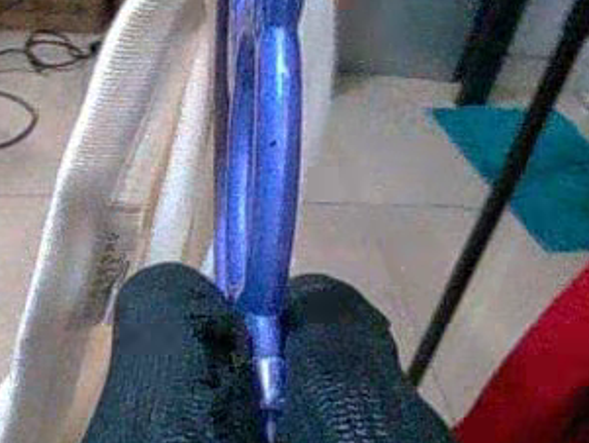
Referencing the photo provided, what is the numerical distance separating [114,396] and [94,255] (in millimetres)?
98

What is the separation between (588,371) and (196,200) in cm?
39.3

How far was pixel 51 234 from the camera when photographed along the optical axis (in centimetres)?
16.1

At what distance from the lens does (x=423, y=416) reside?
0.072 m

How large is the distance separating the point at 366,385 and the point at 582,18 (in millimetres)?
740

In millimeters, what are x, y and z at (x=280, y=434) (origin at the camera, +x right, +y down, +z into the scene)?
(-1, 19, 71)

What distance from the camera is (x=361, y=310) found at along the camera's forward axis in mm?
88

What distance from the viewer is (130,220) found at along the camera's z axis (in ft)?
0.541

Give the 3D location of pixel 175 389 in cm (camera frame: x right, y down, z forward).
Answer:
(-1.1, 1.5, 6.8)

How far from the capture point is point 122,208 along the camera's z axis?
16.2 cm

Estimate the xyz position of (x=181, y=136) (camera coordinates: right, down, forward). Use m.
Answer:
(-0.023, -0.017, 0.154)

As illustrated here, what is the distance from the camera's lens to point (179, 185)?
158mm

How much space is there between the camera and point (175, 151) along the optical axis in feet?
0.512

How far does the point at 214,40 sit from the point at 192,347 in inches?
3.38

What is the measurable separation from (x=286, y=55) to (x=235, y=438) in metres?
0.046

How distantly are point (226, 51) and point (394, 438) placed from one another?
0.316 ft

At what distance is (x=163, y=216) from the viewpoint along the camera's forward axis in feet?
0.536

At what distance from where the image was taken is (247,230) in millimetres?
94
